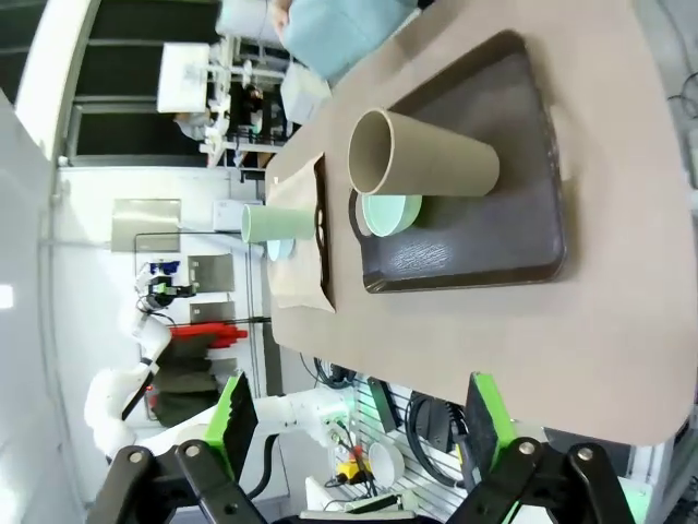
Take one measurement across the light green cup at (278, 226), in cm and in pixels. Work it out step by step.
Actual size ≈ 7.1 cm
Edge pixels: (278, 207), (278, 239)
Size in the image = 239 - 207 = 32 px
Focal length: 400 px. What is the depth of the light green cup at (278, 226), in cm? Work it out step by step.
Depth = focal length × actual size / size in the image = 400 × 7.1 / 32 = 88.8 cm
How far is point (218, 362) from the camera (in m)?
4.12
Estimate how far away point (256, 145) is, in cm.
319.5
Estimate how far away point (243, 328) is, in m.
4.22
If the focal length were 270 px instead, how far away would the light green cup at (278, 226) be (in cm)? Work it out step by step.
Depth = focal length × actual size / size in the image = 270 × 7.1 / 32 = 59.9 cm
